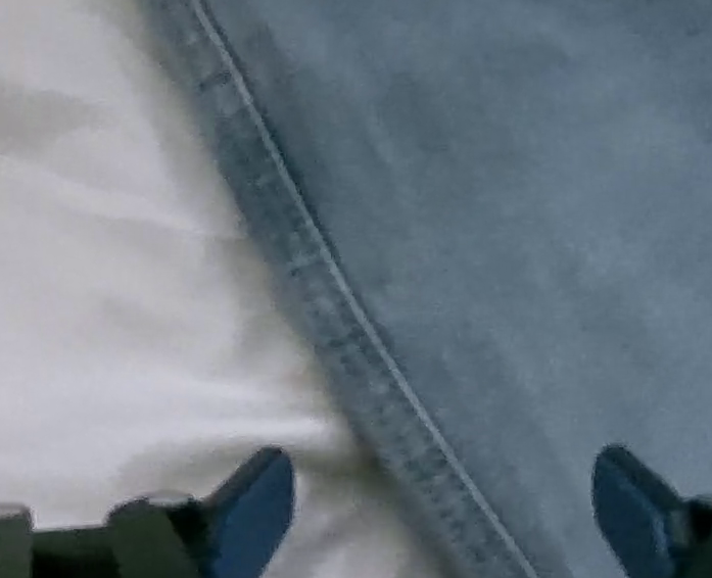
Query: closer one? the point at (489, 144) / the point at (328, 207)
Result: The point at (328, 207)
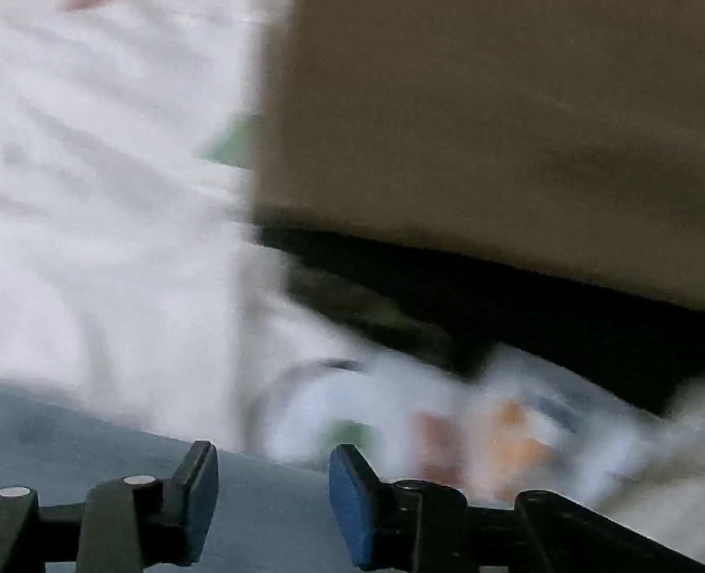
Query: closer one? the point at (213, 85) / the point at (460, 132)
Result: The point at (460, 132)
